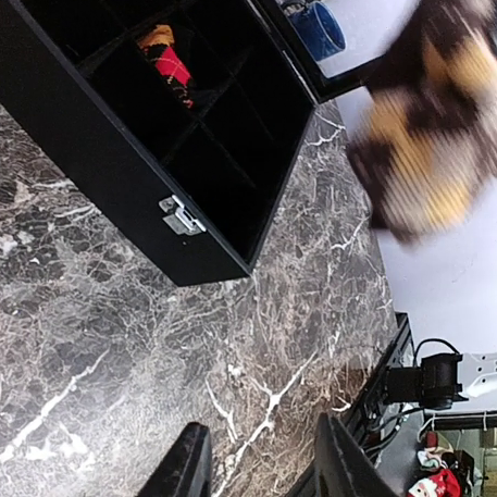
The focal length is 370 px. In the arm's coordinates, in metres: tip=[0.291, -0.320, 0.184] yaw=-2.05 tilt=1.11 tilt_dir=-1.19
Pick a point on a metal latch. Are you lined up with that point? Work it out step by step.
Metal latch: pixel (181, 220)
Going straight down, the gripper lands at: (41, 383)
Gap right in the picture ≈ 0.049 m
Gap up in the picture ≈ 0.102 m
Picture right, in the arm's axes = (cos(yaw), sin(yaw)) = (cos(-2.05), sin(-2.05)) = (-0.461, -0.887)
Picture up, in the arm's axes = (-sin(yaw), cos(yaw)) = (0.887, -0.461)
Move = gap right × picture right + gap up × picture up = 0.049 × (-0.461, -0.887) + 0.102 × (0.887, -0.461) = (0.068, -0.090) m
New position = tip + move = (0.291, -0.320) + (0.068, -0.090) = (0.359, -0.410) m
Length of the move = √(0.068² + (-0.090)²) = 0.113 m
Lined up (within 0.02 m)? 0.113 ≥ 0.02, so no
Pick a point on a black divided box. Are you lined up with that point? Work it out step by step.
Black divided box: pixel (183, 198)
Going straight down, the gripper lands at: (41, 383)
Gap right in the picture ≈ 0.046 m
Gap up in the picture ≈ 0.114 m
Picture right, in the arm's axes = (cos(yaw), sin(yaw)) = (cos(-2.05), sin(-2.05)) = (-0.461, -0.887)
Picture up, in the arm's axes = (-sin(yaw), cos(yaw)) = (0.887, -0.461)
Move = gap right × picture right + gap up × picture up = 0.046 × (-0.461, -0.887) + 0.114 × (0.887, -0.461) = (0.080, -0.093) m
New position = tip + move = (0.291, -0.320) + (0.080, -0.093) = (0.371, -0.413) m
Length of the move = √(0.080² + (-0.093)²) = 0.123 m
Lined up (within 0.02 m)? 0.123 ≥ 0.02, so no
